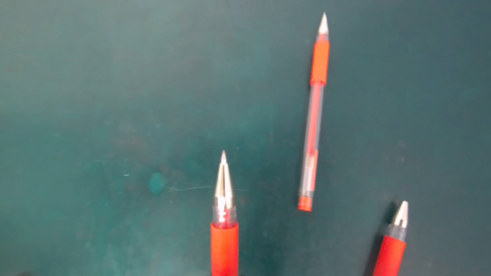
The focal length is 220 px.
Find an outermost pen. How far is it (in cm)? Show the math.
Pixel: (321, 45)
Edges: (305, 210), (325, 13)
Apparent size = sqrt((325 - 305)^2 + (210 - 13)^2) = 198 px
True size: about 14.4 cm
Distance from the camera = focal length * true size / apparent size = 220 * 14.4 / 198 = 16.0 cm
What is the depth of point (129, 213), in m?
0.163
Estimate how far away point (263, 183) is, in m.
0.153
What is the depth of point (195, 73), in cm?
17.9
